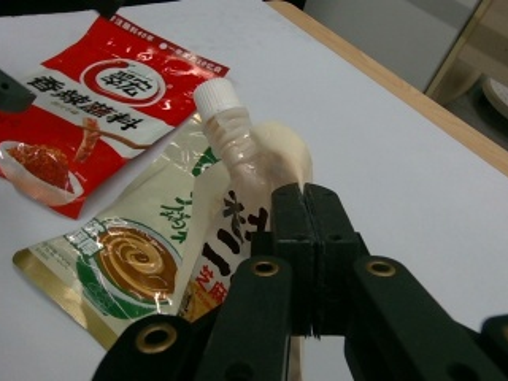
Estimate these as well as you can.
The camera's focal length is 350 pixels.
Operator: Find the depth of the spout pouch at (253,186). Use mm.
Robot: Looks like 120 mm.
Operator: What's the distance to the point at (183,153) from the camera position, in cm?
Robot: About 29.0 cm.
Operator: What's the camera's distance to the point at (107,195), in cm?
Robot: I'd say 26.1 cm.
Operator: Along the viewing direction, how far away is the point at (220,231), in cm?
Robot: The point at (220,231) sits about 14.1 cm away.
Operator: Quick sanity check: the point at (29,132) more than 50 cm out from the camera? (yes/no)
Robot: No
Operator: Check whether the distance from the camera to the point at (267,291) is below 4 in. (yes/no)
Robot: Yes
